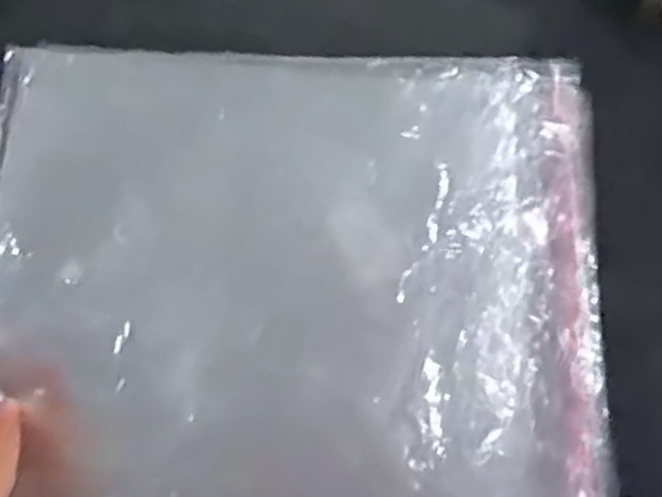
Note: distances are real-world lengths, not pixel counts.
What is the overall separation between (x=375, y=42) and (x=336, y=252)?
197 millimetres

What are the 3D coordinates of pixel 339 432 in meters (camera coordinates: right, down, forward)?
(0.006, 0.106, 0.491)

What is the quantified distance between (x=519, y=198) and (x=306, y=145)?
5.64 inches

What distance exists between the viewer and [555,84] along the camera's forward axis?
0.541 m

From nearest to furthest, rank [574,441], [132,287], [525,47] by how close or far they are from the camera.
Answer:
1. [574,441]
2. [132,287]
3. [525,47]

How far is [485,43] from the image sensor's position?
60.7cm

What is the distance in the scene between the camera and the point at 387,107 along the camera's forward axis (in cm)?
54.5

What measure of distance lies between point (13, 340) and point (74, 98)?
163 mm

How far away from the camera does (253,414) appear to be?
0.499 meters

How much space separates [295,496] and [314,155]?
20.9 centimetres

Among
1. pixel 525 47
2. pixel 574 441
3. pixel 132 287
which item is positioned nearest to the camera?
pixel 574 441

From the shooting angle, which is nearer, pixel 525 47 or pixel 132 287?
pixel 132 287

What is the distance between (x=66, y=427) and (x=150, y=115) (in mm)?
204

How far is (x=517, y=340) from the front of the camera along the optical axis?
496 millimetres

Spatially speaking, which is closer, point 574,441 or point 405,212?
point 574,441

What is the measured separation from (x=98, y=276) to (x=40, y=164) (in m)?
0.090

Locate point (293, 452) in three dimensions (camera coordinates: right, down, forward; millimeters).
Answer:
(-21, 117, 493)

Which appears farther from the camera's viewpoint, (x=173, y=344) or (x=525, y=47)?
(x=525, y=47)

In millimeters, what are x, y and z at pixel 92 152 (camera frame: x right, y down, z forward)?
(-158, -65, 553)

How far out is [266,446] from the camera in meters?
0.495

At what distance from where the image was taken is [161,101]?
21.97 inches

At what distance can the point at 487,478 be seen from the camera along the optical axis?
1.551 feet

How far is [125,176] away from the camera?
0.544 m
